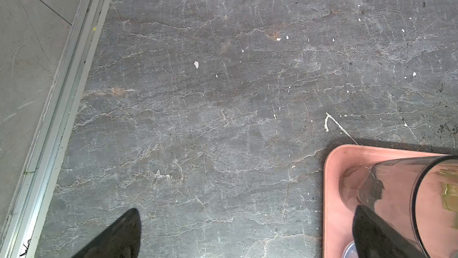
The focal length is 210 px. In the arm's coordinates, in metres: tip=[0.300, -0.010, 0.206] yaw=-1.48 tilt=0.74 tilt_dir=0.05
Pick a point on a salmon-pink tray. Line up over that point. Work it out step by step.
Salmon-pink tray: pixel (347, 156)
Going straight down, the gripper lands at: (240, 185)
Offset right in the picture ≈ 0.146 m
Offset up in the picture ≈ 0.034 m
Picture right, in the arm's axes = (cos(yaw), sin(yaw)) = (cos(-1.48), sin(-1.48)) = (0.091, -0.996)
Picture up, in the arm's axes = (-sin(yaw), cos(yaw)) = (0.996, 0.091)
Move = offset right * picture right + offset up * picture up = 0.146 * (0.091, -0.996) + 0.034 * (0.996, 0.091) = (0.047, -0.142) m
Target = tip + move = (0.300, -0.010) + (0.047, -0.142) = (0.347, -0.152) m
Length of the move = sqrt(0.047^2 + (-0.142)^2) = 0.150 m
Lined up to begin with (within 0.02 m)? 0.150 >= 0.02, so no
